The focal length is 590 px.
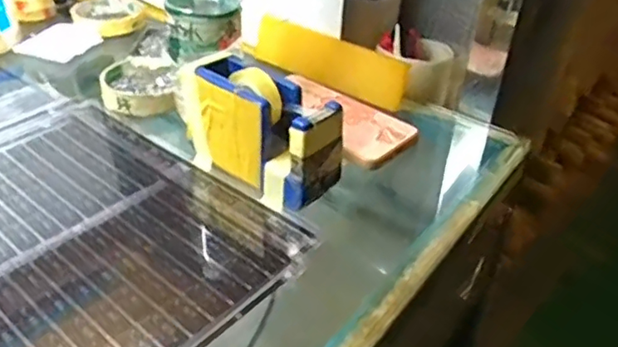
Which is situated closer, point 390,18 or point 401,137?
point 401,137

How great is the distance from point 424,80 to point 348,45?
93 millimetres

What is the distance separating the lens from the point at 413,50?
0.667 metres

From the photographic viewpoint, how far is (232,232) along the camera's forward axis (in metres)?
0.430

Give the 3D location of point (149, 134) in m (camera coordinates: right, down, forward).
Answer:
(-0.146, -0.036, 0.540)

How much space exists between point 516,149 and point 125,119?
37.1cm

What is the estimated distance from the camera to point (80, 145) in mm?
520

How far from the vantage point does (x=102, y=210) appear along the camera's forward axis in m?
0.449

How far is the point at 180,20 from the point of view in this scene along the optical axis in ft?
1.605

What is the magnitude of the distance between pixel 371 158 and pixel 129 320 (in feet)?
0.795

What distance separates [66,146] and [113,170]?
0.061 m

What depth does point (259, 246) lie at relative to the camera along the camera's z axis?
420mm

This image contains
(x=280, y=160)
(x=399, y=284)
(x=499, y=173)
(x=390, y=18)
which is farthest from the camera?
(x=390, y=18)

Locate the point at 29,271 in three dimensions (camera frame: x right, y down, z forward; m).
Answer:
(-0.184, 0.064, 0.393)

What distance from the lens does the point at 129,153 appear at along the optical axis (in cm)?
51.3

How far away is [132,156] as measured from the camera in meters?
0.510

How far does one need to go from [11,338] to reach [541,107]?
64.7 cm

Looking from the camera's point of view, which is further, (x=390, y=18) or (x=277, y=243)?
(x=390, y=18)

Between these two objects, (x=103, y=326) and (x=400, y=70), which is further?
(x=400, y=70)

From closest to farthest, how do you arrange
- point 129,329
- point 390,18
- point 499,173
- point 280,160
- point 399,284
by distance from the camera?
point 129,329
point 399,284
point 280,160
point 499,173
point 390,18

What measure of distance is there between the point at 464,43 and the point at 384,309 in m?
0.372

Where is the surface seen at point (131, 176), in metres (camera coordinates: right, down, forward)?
(-0.145, 0.002, 0.484)

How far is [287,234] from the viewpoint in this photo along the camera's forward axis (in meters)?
0.431
